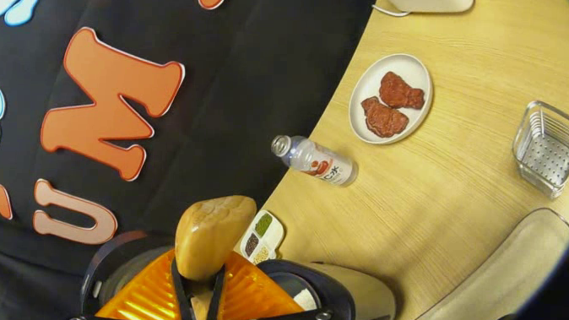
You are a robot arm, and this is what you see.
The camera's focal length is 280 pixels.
Question: The spot at (15, 127) — depth in cm? Roughly is fine. Digits only.
Answer: 45

Question: The spot at (227, 69) and the spot at (77, 272): which is further from the camera?
Answer: spot at (77, 272)

Question: Guess how far the spot at (192, 84) is from the lens. [cm] Roughly is fine. Digits only.
Answer: 59

Question: Please tell me the depth of the spot at (40, 145) as seen from the camera. [cm] Roughly is fine. Digits only.
Answer: 51

Question: Distance from the spot at (192, 84) to the spot at (40, 145) in cm? Roughly is fine. Digits only.
Answer: 47

Question: How far is the spot at (77, 272) from the spot at (54, 51) in cm? Roughly is fine. Digits only.
Answer: 95

Question: Estimate the distance that separates the spot at (15, 127) and the spot at (227, 69). [cm] Roughly is fine. Digits only.
Answer: 62

Question: What distance separates the spot at (410, 49) from the camera in cm? Roughly is fine. Digits only.
Answer: 52

